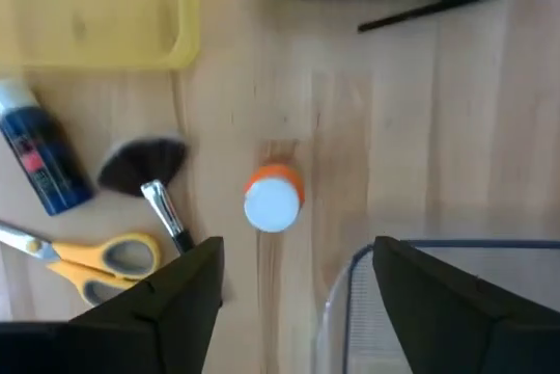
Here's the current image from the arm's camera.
Q1. Regardless of distance from the camera, which is larger, the white cap @ (271,197) or the blue bottle? Answer in JSON.
A1. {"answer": "blue bottle"}

Q2. the move from the yellow tray @ (105,34) to the white cap @ (271,197) in camera left/right, up/down, forward/back? [cm] Count left and down and forward as positive. Answer in JSON.
A2. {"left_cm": -12.2, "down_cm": 11.8, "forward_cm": -8.3}

Q3. In comparison with the white cap @ (271,197), is the blue bottle positioned left or right in the photo? Answer in JSON.
A3. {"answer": "left"}

Q4. Tell me if the blue bottle is up or down from the yellow tray @ (105,34) in this photo. Answer in JSON.
A4. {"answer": "down"}

